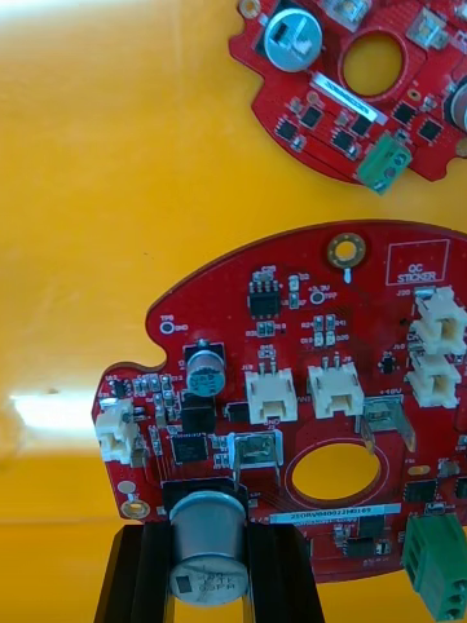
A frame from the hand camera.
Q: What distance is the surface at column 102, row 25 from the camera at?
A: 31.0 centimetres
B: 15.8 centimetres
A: B: 15.8 centimetres
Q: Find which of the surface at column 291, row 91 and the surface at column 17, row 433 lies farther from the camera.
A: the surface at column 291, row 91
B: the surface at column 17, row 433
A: B: the surface at column 17, row 433
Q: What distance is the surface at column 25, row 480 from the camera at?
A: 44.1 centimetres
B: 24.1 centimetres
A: B: 24.1 centimetres
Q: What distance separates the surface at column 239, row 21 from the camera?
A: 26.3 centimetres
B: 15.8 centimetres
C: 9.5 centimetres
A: B: 15.8 centimetres
